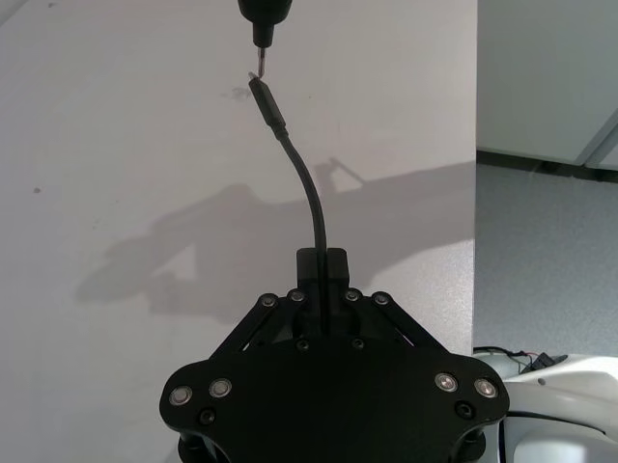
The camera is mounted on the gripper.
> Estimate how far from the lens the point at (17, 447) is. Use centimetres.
21.7 centimetres
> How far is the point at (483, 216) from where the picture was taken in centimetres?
116.2 centimetres
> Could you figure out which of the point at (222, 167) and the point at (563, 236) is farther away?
The point at (563, 236)
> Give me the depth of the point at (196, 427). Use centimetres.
9.6 centimetres
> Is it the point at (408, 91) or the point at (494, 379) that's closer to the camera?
The point at (494, 379)
